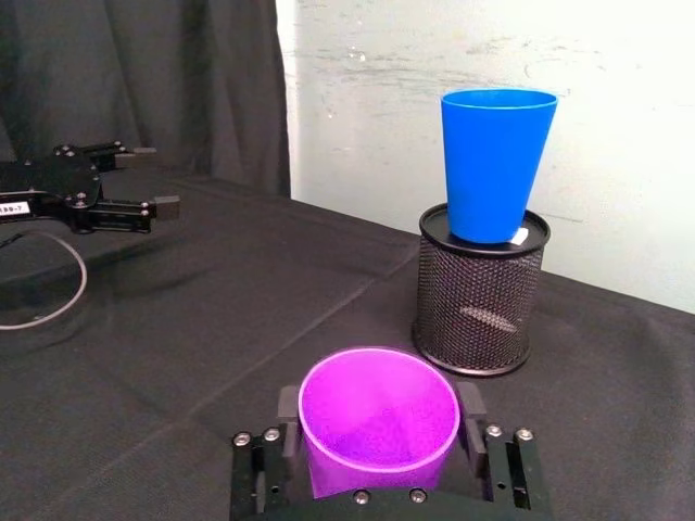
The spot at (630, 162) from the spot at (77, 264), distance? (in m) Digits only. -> 0.721
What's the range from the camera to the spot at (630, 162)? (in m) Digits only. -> 0.603
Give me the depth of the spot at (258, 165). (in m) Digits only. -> 0.946
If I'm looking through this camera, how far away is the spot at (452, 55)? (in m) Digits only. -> 0.704
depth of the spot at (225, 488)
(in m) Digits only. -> 0.221
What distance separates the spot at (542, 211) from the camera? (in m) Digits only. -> 0.705
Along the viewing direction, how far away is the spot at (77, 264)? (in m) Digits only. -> 0.452
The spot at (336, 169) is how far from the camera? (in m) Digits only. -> 0.955
